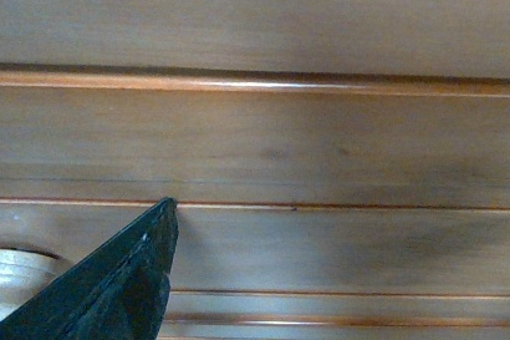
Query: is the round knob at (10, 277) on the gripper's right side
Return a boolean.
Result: False
